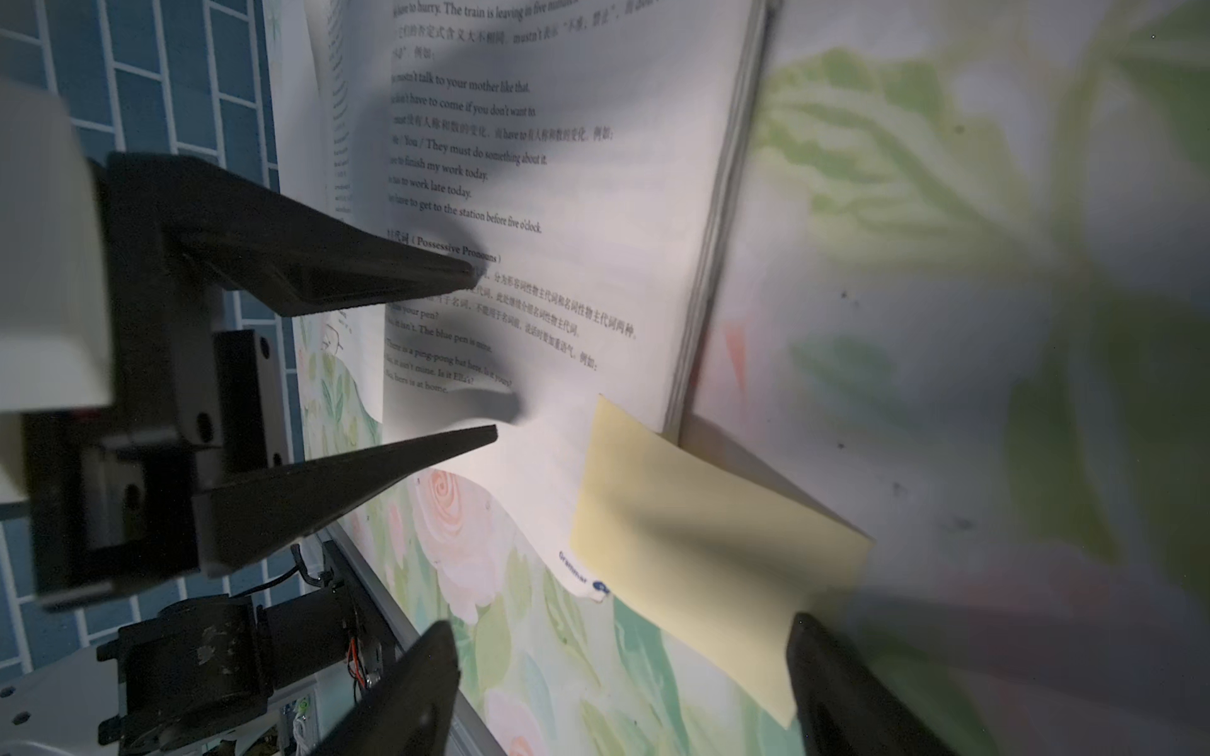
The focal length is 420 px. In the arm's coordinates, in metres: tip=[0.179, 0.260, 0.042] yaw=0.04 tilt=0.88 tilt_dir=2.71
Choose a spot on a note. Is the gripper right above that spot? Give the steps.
Note: pixel (719, 532)
Spot straight below the gripper: (695, 580)
Gap right in the image ≈ 0.007 m
Gap up in the image ≈ 0.015 m
Image right, in the arm's axes = (cos(yaw), sin(yaw)) = (cos(0.04), sin(0.04)) = (0.999, 0.040)
Image up, in the arm's axes = (-sin(yaw), cos(yaw)) = (-0.040, 0.999)
Move = gap right × image right + gap up × image up = 0.007 × (0.999, 0.040) + 0.015 × (-0.040, 0.999) = (0.006, 0.015) m
Target = tip + move = (0.179, 0.260) + (0.006, 0.015) = (0.185, 0.275) m
Distance to move = √(0.006² + 0.015²) = 0.016 m
Lined up (within 0.02 m)? 0.016 < 0.02, so yes
